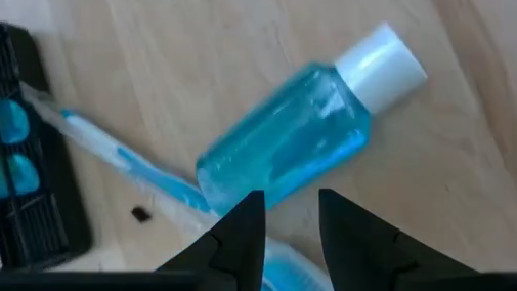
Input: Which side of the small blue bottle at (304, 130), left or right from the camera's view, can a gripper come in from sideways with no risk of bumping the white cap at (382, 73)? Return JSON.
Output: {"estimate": "left"}
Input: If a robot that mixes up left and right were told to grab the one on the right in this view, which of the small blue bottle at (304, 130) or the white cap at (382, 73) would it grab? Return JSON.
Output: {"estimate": "the small blue bottle"}
